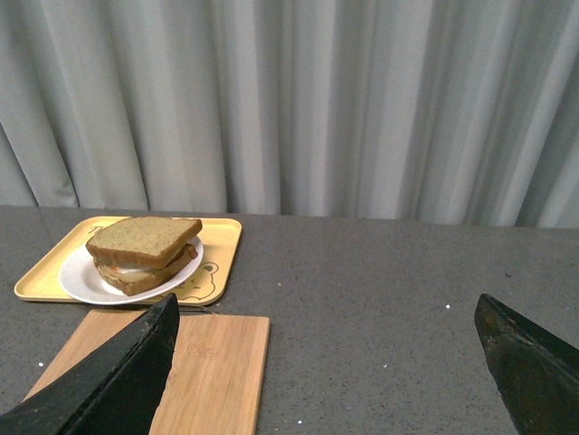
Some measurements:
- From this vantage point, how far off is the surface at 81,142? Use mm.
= 664
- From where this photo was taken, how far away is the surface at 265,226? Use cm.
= 69.6
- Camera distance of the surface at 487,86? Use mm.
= 581
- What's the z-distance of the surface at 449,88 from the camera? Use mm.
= 625
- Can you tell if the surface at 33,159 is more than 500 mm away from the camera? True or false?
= True.
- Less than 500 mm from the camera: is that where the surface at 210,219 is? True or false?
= False.
